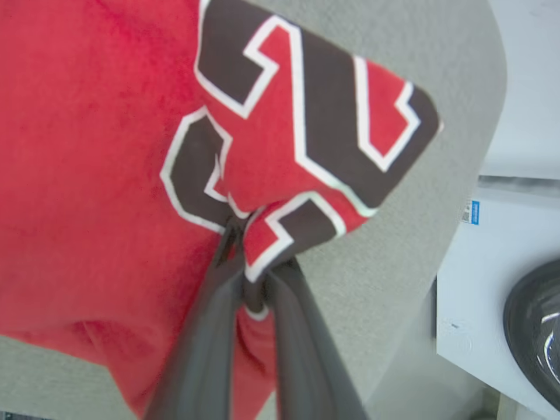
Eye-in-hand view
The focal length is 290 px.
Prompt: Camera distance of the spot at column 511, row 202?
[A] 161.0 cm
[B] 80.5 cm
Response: B

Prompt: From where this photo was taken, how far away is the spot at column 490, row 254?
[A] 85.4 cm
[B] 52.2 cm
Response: A

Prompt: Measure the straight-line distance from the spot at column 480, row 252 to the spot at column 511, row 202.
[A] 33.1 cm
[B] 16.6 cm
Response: B

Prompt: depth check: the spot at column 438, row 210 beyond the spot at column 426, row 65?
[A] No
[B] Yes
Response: B

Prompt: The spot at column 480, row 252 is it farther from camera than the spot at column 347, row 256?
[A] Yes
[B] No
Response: A

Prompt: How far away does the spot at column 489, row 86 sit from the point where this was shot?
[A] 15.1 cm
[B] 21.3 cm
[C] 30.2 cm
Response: C

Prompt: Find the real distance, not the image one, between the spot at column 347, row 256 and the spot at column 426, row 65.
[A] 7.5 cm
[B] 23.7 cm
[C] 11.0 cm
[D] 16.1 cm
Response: D

